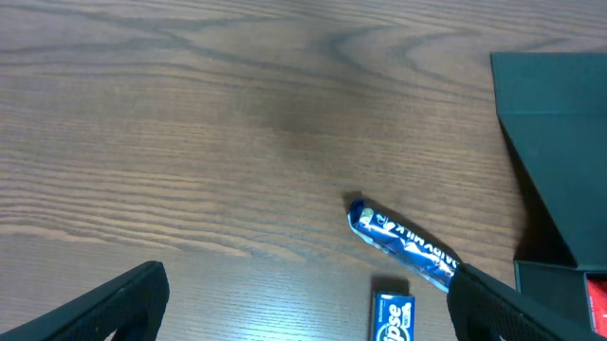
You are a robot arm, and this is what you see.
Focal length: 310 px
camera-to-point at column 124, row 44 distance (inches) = 14.9
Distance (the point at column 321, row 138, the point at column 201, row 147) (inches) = 5.4
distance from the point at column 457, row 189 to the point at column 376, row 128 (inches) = 4.4
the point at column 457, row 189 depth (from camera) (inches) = 13.4
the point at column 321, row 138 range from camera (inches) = 13.9
